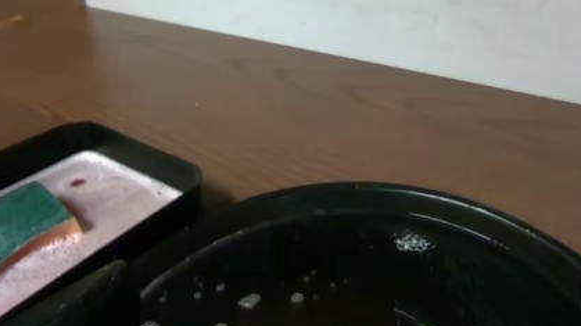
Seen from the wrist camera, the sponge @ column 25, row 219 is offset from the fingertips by 24.0 cm left.
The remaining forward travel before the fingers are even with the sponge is 19.8 cm.
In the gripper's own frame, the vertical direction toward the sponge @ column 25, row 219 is down.
